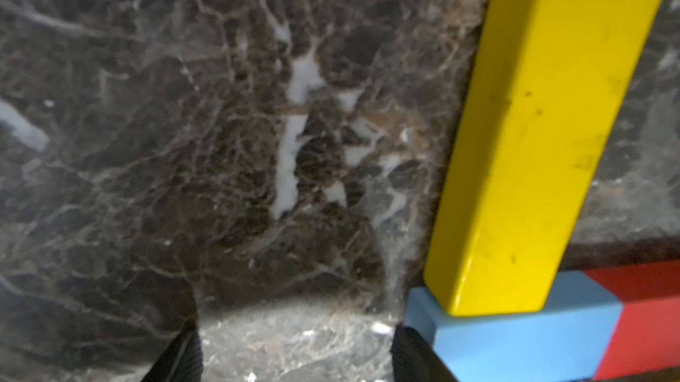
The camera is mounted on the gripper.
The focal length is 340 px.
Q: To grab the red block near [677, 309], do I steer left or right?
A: right
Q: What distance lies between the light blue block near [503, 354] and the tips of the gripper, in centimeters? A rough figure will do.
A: 6 centimeters
